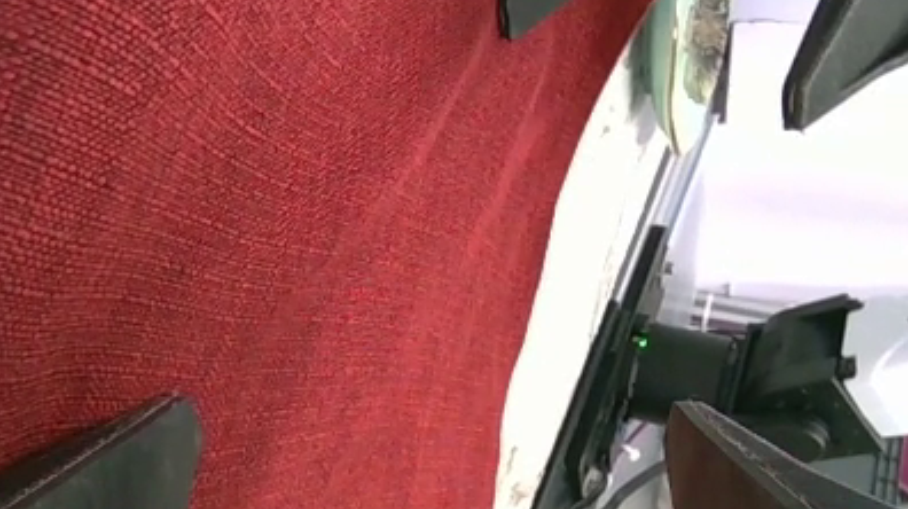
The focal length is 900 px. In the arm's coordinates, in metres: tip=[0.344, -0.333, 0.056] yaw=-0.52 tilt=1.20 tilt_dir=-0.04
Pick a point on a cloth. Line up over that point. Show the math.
Cloth: at (239, 159)
Where the gripper would land: (225, 375)
Gap right in the picture ≈ 0.005 m
Gap up in the picture ≈ 0.039 m
Picture right, in the arm's axes = (cos(yaw), sin(yaw)) = (cos(-0.52), sin(-0.52)) = (0.868, -0.497)
Picture up, in the arm's axes = (-sin(yaw), cos(yaw)) = (0.497, 0.868)
Move = gap right · picture right + gap up · picture up = 0.005 · (0.868, -0.497) + 0.039 · (0.497, 0.868) = (0.024, 0.031) m
Goal = tip + move = (0.344, -0.333) + (0.024, 0.031) = (0.368, -0.302) m
Distance to move = √(0.024² + 0.031²) = 0.039 m
Already lined up (within 0.02 m)? 0.039 ≥ 0.02, so no
